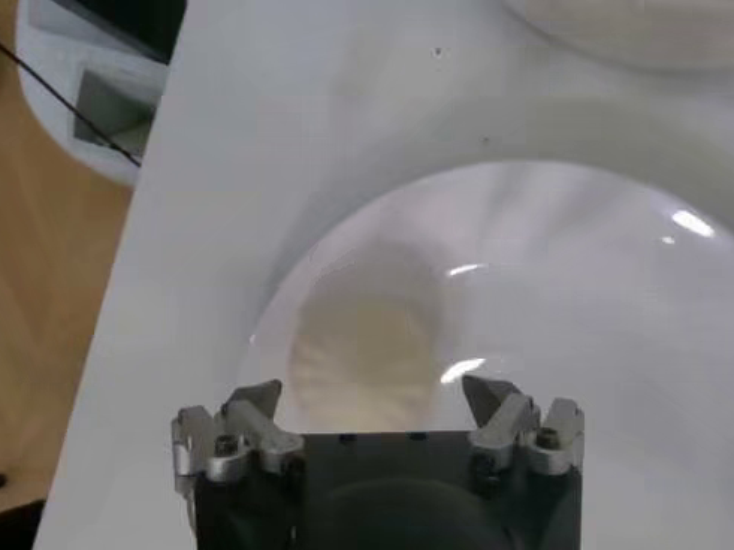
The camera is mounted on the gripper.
> does point (x=59, y=187) sit closer to the lens than point (x=553, y=44) does
(a) Yes
(b) No
b
> Is the plate seen at (x=627, y=344) or point (x=38, y=233) the nearer one?
(a) the plate seen at (x=627, y=344)
(b) point (x=38, y=233)
a
> I'd like to know the distance between point (x=71, y=426) and the plate seen at (x=627, y=344).
(a) 72.6 centimetres
(b) 34.1 centimetres
(c) 16.0 centimetres
b
> What's the range from the camera to point (x=719, y=328)?
(a) 26.4 centimetres
(b) 55.8 centimetres
a
> Point (x=721, y=144) and point (x=38, y=233): distance?
(a) 69.9 centimetres
(b) 135.7 centimetres
b
> what's the real distance point (x=59, y=187) to point (x=668, y=247)
(a) 200.7 centimetres
(b) 472.7 centimetres
(c) 130.7 centimetres
(d) 308.0 centimetres
c
> Find how much deeper point (x=71, y=426) is than point (x=668, y=247) in this image.
(a) 7.9 centimetres
(b) 5.1 centimetres
(c) 12.3 centimetres
(d) 19.3 centimetres
b
> If I drew a straight line from point (x=553, y=44) to point (x=719, y=328), how long would it be?
(a) 18.2 centimetres
(b) 31.9 centimetres
a
